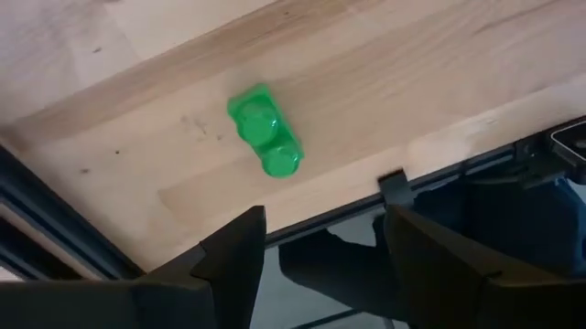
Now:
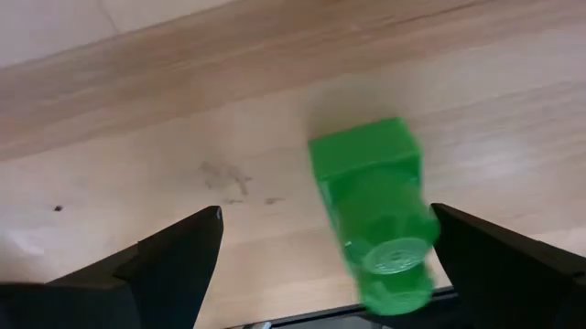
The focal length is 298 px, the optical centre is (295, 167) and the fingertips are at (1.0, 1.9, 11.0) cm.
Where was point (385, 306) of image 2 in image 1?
[275, 166]
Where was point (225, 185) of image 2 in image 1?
[194, 129]
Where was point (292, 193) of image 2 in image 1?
[229, 131]
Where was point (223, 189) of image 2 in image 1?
[194, 132]
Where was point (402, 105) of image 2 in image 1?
[260, 76]
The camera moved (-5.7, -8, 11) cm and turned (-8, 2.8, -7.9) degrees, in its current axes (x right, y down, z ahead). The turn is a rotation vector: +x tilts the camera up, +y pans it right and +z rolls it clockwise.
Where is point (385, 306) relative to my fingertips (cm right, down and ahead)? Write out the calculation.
Match in image 1: (275, 166)
Lens distortion: small
Without the rotation = (275, 166) rotated by (8, -2.8, 7.9) degrees = (263, 120)
Shift in y = 120 - 306 = -186 px
Pixels from centre = 120 - 167 = -47 px
Depth = (focal length * move down - pixels from centre * move ahead) / shift = (298 * (-8) - (-47) * 11) / (-186) = (-2384 - (-517)) / (-186) = -1867 / (-186) = 10.0 cm
Right of the camera = (x - centre x) * depth / focal length = (385 - 295) * 10.0 / 298 = 3.0 cm
Down from the camera = (y - centre y) * depth / focal length = (306 - 167) * 10.0 / 298 = 4.7 cm
From the fingertips = (right, down, depth) - fingertips = (3.0, 4.7, 10.0) - (1.0, 1.9, 11.0) = (2.0, 2.8, -1.0) cm
Between the fingers? no
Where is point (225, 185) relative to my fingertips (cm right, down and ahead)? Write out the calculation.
Match in image 1: (194, 129)
Lens distortion: small
Without the rotation = (194, 129) rotated by (8, -2.8, 7.9) degrees = (183, 69)
Shift in y = 69 - 185 = -116 px
Pixels from centre = 69 - 167 = -98 px
Depth = (focal length * move down - pixels from centre * move ahead) / shift = (298 * (-8) - (-98) * 11) / (-116) = (-2384 - (-1078)) / (-116) = -1306 / (-116) = 11.3 cm
Right of the camera = (x - centre x) * depth / focal length = (225 - 295) * 11.3 / 298 = -2.7 cm
Down from the camera = (y - centre y) * depth / focal length = (185 - 167) * 11.3 / 298 = 0.7 cm
From the fingertips = (right, down, depth) - fingertips = (-2.7, 0.7, 11.3) - (1.0, 1.9, 11.0) = (-3.7, -1.2, 0.3) cm
Between the fingers? maybe
